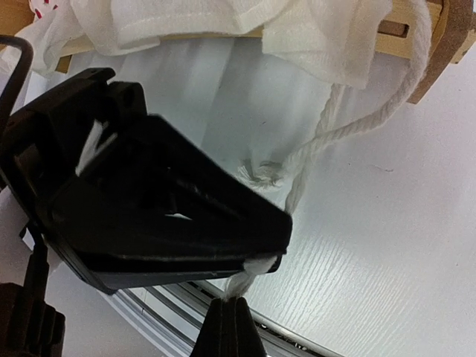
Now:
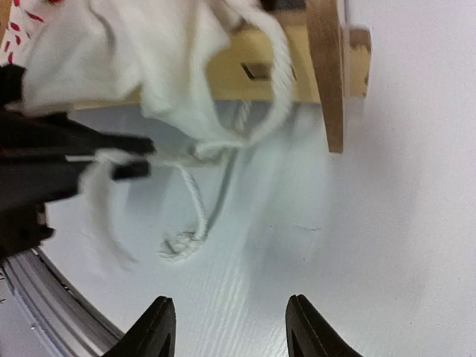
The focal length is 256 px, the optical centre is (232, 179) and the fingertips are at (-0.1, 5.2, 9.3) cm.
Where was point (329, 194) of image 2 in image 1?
[403, 140]
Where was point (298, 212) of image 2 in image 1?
[374, 153]
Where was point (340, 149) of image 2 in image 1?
[416, 101]
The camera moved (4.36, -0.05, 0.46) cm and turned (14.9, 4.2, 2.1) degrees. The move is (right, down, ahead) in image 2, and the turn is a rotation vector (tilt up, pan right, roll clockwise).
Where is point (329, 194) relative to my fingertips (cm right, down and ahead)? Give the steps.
Same point in image 1: (403, 140)
Lens distortion: too large to triangulate
Depth ≈ 15.1 cm
Right of the camera ≈ 6.0 cm
Down from the camera ≈ 1.0 cm
Offset = (right, down, depth) - fingertips = (6.0, 1.0, 15.1) - (-0.1, 5.2, 9.3) = (6.1, -4.2, 5.8) cm
If I closed now, would that point be between the fingertips? no
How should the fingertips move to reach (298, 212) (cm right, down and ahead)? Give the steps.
Same point in image 1: (374, 153)
Lens distortion: too large to triangulate
Depth ≈ 15.7 cm
Right of the camera ≈ 4.2 cm
Down from the camera ≈ 2.1 cm
Offset = (right, down, depth) - fingertips = (4.2, 2.1, 15.7) - (-0.1, 5.2, 9.3) = (4.3, -3.1, 6.4) cm
If I closed now, would that point be between the fingertips? no
